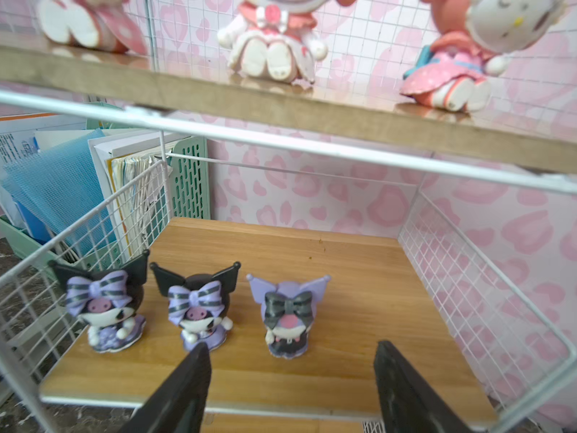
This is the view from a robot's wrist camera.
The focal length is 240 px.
- Which direction, left or right, is a sideways-moving arm going if it passes over the purple-headed toy near 288,301 before the tiny pink toy near 86,23?
a. right b. left
- b
- Would the tiny pink toy near 86,23 have a smaller row number than the purple-headed toy near 288,301 in an image array where row 0 is the top?
a. yes b. no
- a
- Which side edge, left or right, would the tiny pink toy near 86,23 leave the frame through if it took the shortest horizontal path out?
a. right b. left
- b
- Moving straight from the camera at a steady speed, which of the purple-headed toy near 288,301 or the tiny pink toy near 86,23 would be reached sooner?
a. the purple-headed toy b. the tiny pink toy
- b
- If pixel size alone were used to judge real size, would that method overestimate or underestimate the tiny pink toy near 86,23 relative to the purple-headed toy near 288,301?
a. underestimate b. overestimate
- b
